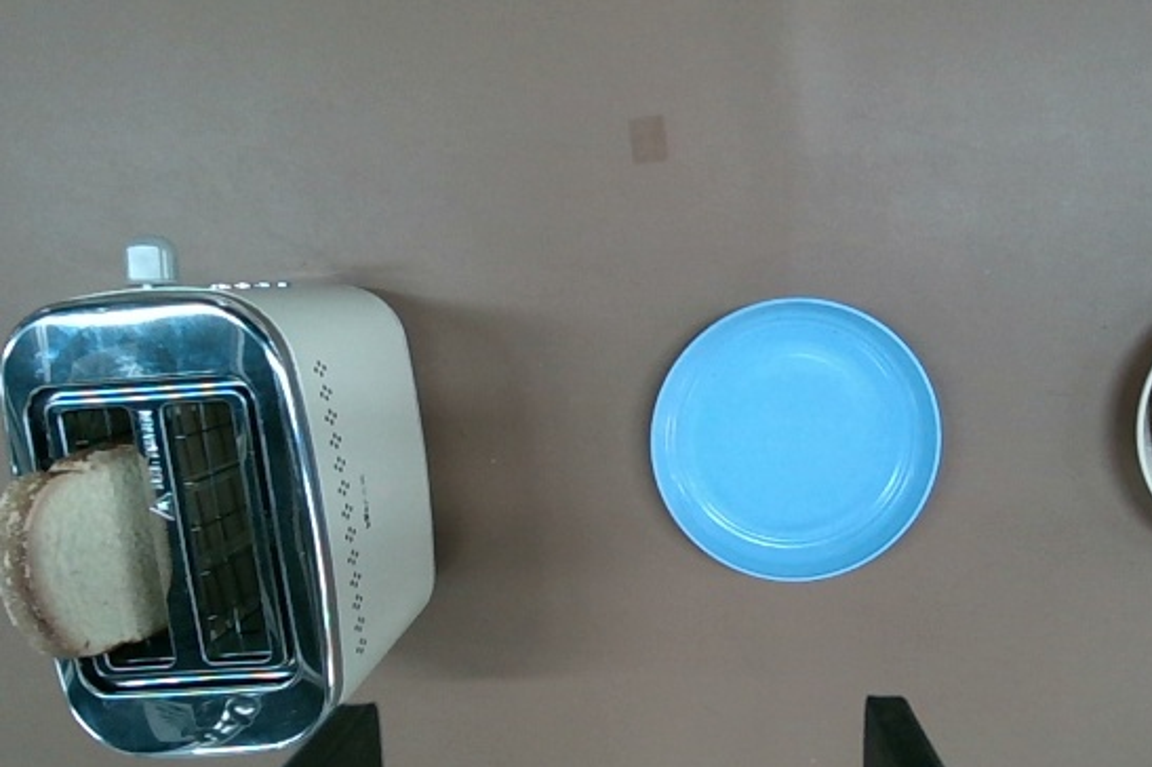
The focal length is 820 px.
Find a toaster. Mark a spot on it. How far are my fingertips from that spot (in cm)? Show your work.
Where the fingertips would meet: pixel (629, 718), depth ≈ 16.4 cm
Toaster: pixel (319, 504), depth ≈ 41.7 cm
Ahead = object depth − fingertip depth = 41.7 − 16.4 = 25.3 cm
Right of the fingertips ≈ -17.5 cm
Down from the fingertips ≈ -1.3 cm
Total distance = √(ahead² + right² + down²) = √(25.3² + (-17.5)² + (-1.3)²) = 30.8 cm
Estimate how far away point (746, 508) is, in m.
0.583
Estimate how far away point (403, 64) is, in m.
0.545
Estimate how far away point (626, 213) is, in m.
0.558
